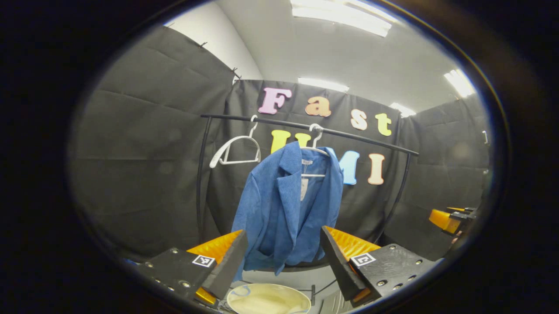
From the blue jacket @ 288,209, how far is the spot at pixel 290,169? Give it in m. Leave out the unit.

0.128

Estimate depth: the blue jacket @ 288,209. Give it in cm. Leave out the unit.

36.9

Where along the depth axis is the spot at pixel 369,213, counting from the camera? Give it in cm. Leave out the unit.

108.5

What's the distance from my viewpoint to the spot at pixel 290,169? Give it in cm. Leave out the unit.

39.8

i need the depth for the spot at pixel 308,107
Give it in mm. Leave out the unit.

1250

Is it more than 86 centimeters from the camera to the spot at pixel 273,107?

Yes

